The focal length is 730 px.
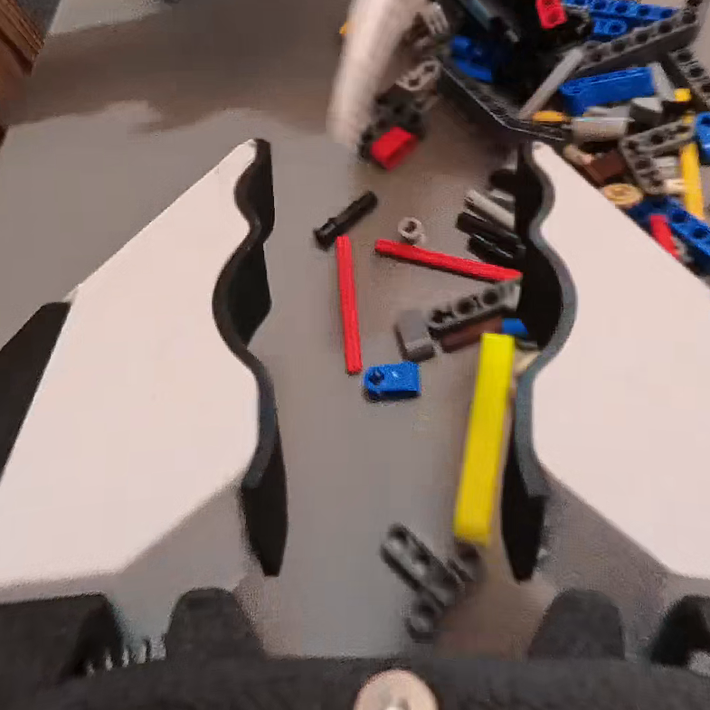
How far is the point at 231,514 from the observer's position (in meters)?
0.075

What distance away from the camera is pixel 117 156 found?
28.1 cm

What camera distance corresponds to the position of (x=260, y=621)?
0.651 ft

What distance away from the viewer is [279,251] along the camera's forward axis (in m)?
0.244
